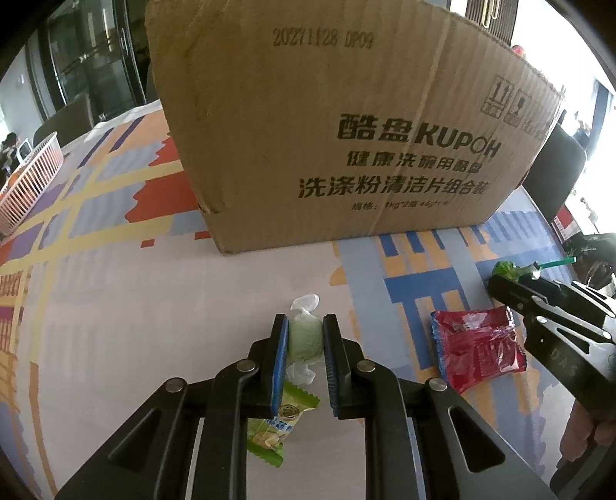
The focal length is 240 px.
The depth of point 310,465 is 8.8 centimeters.
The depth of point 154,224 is 16.6 centimeters.
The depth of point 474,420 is 4.4 centimeters.
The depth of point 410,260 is 15.4 centimeters.
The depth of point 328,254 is 15.4 centimeters.
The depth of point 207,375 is 11.2 centimeters.
